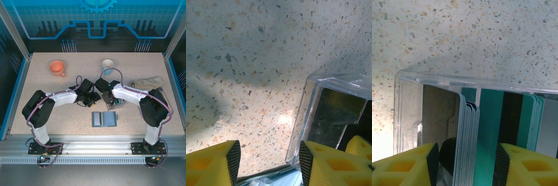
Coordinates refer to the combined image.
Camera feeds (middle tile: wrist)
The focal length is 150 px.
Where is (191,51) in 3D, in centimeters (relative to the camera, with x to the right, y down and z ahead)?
(-4.4, -2.1, 7.3)

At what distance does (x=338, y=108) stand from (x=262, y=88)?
0.248 ft

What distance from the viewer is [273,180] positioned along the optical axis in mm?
158

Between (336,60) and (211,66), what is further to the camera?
(336,60)

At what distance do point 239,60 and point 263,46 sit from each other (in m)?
0.018

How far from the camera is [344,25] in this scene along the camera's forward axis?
139 millimetres

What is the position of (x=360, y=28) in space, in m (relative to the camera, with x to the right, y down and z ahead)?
(0.081, -0.064, 0.156)

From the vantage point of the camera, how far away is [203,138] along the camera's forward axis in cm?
9.7

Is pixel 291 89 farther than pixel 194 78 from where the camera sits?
Yes

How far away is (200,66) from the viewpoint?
0.257 ft

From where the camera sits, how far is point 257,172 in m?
0.151

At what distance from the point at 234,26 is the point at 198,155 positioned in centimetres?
6.9

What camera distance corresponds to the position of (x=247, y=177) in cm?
14.3

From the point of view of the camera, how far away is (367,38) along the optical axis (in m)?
0.173

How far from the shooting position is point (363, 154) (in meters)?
0.113

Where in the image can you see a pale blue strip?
(271, 182)

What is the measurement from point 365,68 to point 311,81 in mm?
105

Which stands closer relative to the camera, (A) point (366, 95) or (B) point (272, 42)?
(B) point (272, 42)
